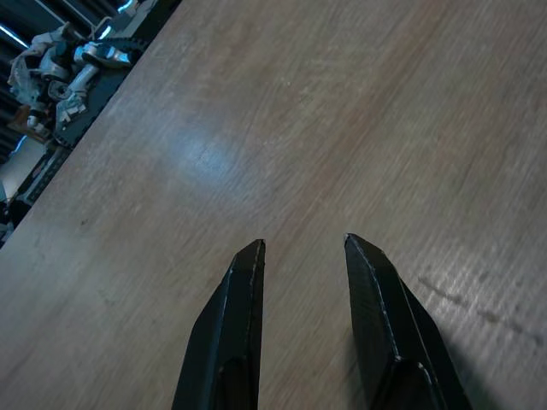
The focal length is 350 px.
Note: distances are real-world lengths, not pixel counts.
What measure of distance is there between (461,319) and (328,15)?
25.2 centimetres

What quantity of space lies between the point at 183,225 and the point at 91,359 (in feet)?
0.39

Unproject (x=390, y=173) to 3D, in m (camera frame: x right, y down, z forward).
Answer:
(0.065, -0.017, 0.194)

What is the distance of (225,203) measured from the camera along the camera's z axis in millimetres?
256

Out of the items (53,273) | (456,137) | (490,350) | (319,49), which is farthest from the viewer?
(53,273)

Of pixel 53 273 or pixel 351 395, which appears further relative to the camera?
pixel 53 273

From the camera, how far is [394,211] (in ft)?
0.60

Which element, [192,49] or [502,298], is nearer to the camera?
[502,298]

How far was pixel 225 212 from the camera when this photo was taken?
9.91 inches

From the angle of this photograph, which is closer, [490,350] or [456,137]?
[490,350]

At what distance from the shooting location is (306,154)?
0.24 m

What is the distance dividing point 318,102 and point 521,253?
0.16 m

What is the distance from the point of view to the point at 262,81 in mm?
299

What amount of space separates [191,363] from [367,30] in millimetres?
260

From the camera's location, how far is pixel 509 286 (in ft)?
0.46

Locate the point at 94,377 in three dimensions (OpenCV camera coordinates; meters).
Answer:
(-0.127, 0.123, 0.247)

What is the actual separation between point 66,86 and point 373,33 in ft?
4.64

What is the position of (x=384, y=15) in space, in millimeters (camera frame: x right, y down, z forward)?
(80, -137, 252)

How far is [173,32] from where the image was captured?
436mm

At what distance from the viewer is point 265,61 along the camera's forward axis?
0.31 m

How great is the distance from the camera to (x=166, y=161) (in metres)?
0.32

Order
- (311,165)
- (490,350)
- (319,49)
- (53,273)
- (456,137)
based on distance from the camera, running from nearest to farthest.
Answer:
(490,350)
(456,137)
(311,165)
(319,49)
(53,273)

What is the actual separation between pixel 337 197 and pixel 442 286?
77 millimetres
